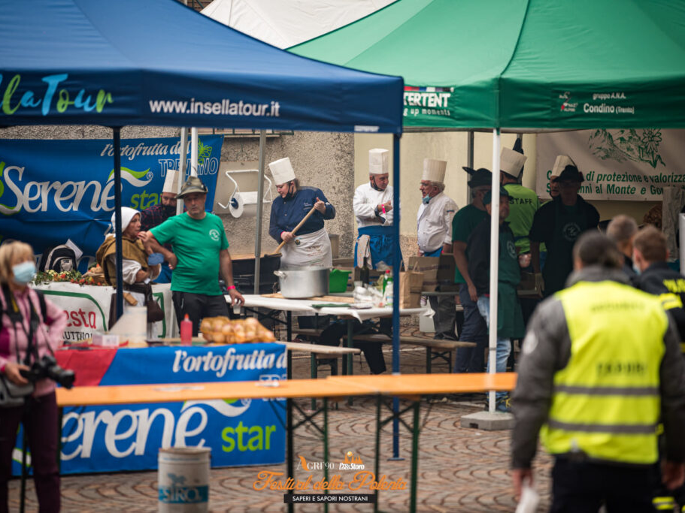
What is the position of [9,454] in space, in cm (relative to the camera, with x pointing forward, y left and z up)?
(1080, 176, -105)

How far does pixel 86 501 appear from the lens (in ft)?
43.2

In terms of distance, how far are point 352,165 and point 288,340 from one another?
11.4m

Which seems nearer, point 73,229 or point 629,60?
point 629,60

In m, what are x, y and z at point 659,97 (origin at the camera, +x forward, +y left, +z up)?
(16.89, -2.62, 1.32)

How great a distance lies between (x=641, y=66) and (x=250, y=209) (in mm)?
14005

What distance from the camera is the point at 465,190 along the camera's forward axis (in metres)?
29.9

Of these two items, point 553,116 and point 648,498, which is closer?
point 648,498

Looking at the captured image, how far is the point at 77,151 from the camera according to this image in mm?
23935

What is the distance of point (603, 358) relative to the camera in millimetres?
7701

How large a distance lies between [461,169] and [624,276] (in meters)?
22.3

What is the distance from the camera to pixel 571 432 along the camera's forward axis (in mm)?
7775

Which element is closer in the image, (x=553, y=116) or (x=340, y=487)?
(x=340, y=487)

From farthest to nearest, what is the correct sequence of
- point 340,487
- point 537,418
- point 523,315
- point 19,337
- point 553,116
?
1. point 523,315
2. point 553,116
3. point 340,487
4. point 19,337
5. point 537,418

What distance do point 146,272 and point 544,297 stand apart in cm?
420

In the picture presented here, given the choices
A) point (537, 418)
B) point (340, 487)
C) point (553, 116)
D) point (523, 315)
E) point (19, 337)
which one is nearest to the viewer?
point (537, 418)

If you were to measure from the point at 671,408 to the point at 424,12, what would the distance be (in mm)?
12731

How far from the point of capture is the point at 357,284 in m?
20.5

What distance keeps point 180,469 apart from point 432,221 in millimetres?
12450

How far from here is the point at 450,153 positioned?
3125 cm

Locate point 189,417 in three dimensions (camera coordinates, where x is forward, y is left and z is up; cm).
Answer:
(1466, 110, -116)

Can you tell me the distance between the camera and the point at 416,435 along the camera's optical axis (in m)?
11.7

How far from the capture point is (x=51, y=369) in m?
10.5
